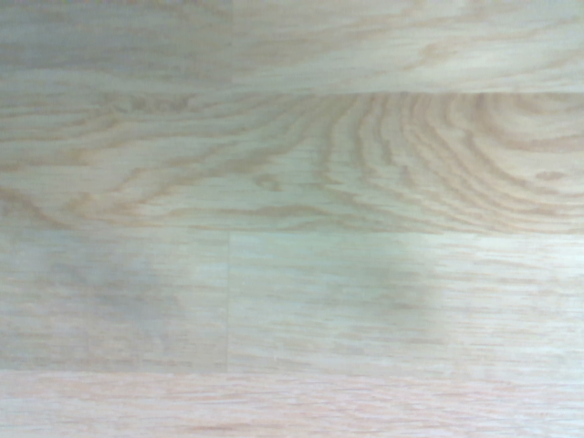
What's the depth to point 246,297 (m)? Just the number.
0.221
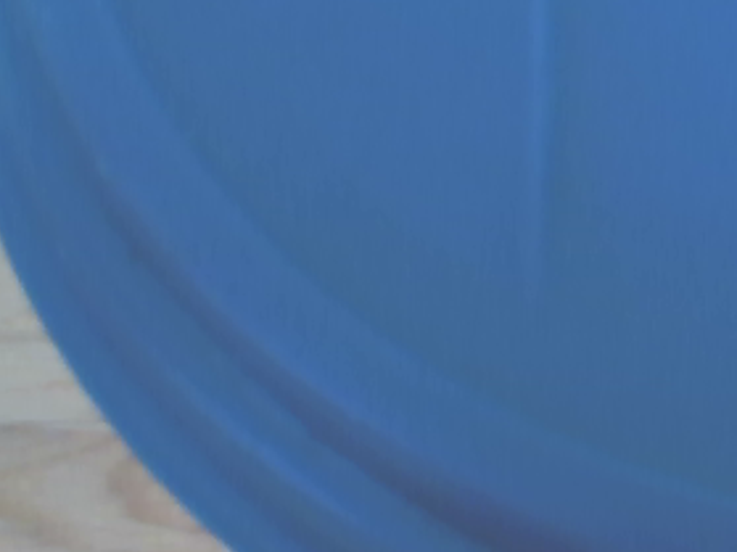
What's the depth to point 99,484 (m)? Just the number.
0.340
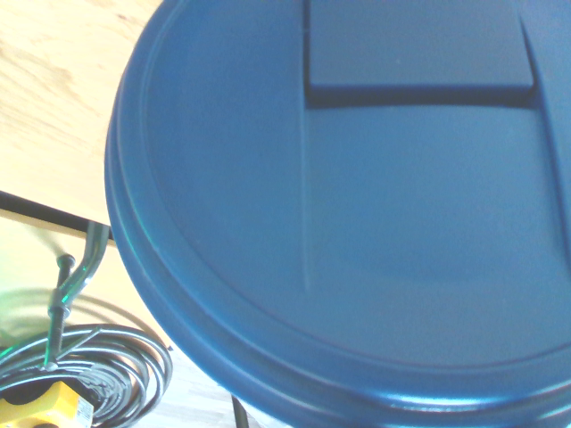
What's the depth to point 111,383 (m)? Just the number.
0.778
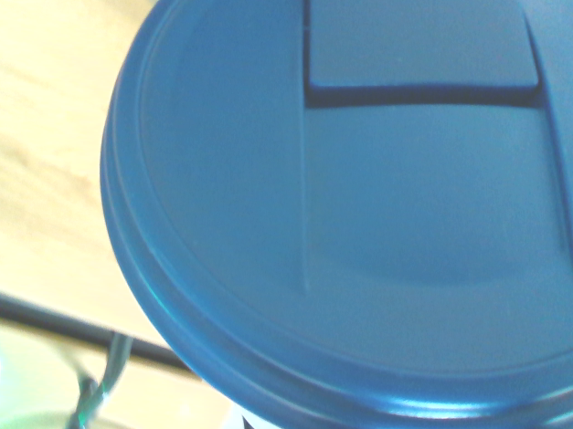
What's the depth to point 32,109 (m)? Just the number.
0.364
